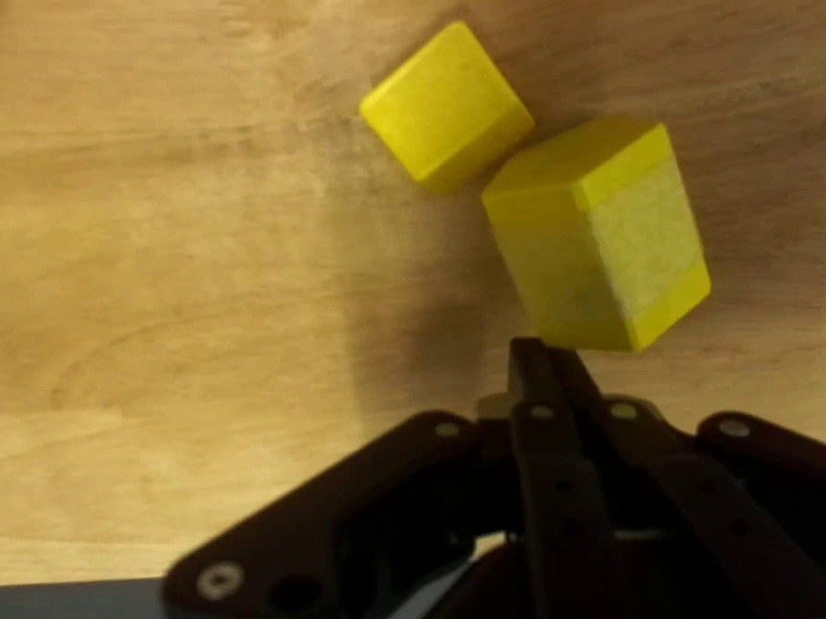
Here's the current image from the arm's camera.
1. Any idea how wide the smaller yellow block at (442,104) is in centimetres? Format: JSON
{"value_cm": 2.8}
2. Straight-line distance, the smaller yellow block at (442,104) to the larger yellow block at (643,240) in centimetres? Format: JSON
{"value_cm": 5.0}
